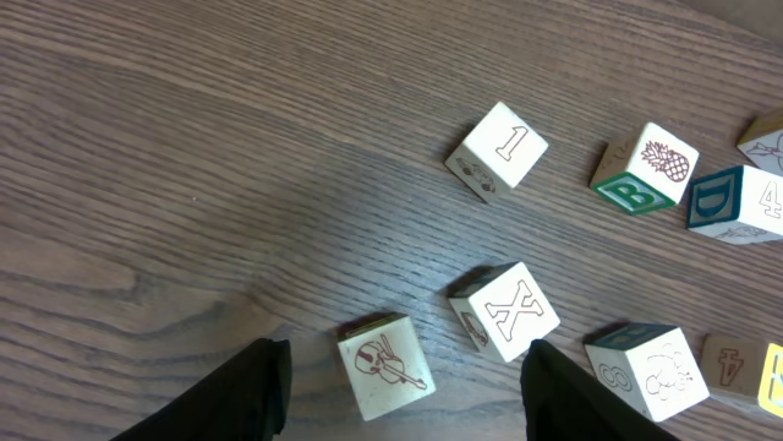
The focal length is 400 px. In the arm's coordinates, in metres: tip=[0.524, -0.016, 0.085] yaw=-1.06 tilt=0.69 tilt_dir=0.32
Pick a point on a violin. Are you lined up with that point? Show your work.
Violin: at (379, 363)
Going straight down, the gripper lands at: (365, 342)
Offset right in the picture ~ 0.006 m
Offset up in the picture ~ -0.008 m
Picture right, in the arm's axes = (cos(yaw), sin(yaw)) = (cos(-1.06), sin(-1.06)) = (0.489, -0.872)
Picture up, in the arm's axes = (-sin(yaw), cos(yaw)) = (0.872, 0.489)
Move = offset right * picture right + offset up * picture up = 0.006 * (0.489, -0.872) + (-0.008) * (0.872, 0.489) = (-0.004, -0.009) m
Goal = tip + move = (0.524, -0.016) + (-0.004, -0.009) = (0.520, -0.025) m
Distance to move = sqrt((-0.004)**2 + (-0.009)**2) = 0.010 m
Lined up (within 0.02 m)? 0.010 < 0.02, so yes
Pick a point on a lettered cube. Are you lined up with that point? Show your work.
Lettered cube: at (642, 361)
Going straight down, the gripper lands at: (365, 342)
Offset right in the picture ~ 0.118 m
Offset up in the picture ~ -0.009 m
Picture right, in the arm's axes = (cos(yaw), sin(yaw)) = (cos(-1.06), sin(-1.06)) = (0.489, -0.872)
Picture up, in the arm's axes = (-sin(yaw), cos(yaw)) = (0.872, 0.489)
Move = offset right * picture right + offset up * picture up = 0.118 * (0.489, -0.872) + (-0.009) * (0.872, 0.489) = (0.050, -0.107) m
Goal = tip + move = (0.524, -0.016) + (0.050, -0.107) = (0.574, -0.123) m
Distance to move = sqrt(0.050**2 + (-0.107)**2) = 0.118 m
Lined up (within 0.02 m)? 0.118 >= 0.02, so no
